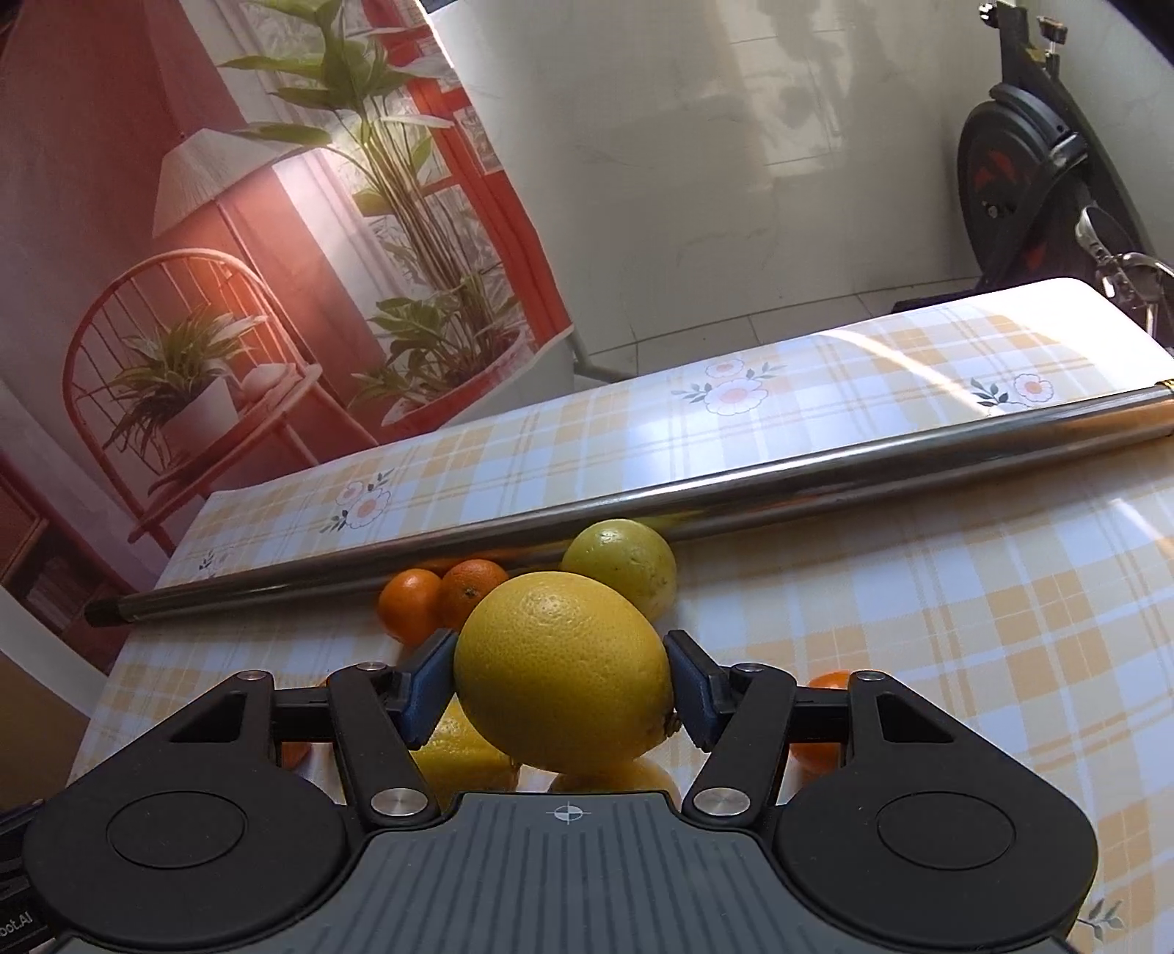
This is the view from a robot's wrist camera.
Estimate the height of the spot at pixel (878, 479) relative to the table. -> 0.7 inches
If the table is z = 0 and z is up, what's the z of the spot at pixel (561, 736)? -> 3.6 inches
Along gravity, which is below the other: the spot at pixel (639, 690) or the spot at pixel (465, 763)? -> the spot at pixel (465, 763)
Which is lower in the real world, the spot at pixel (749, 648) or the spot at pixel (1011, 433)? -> the spot at pixel (749, 648)
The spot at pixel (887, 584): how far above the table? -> 0.0 inches
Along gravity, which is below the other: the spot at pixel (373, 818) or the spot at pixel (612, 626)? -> the spot at pixel (612, 626)
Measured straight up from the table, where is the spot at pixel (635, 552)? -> 1.4 inches
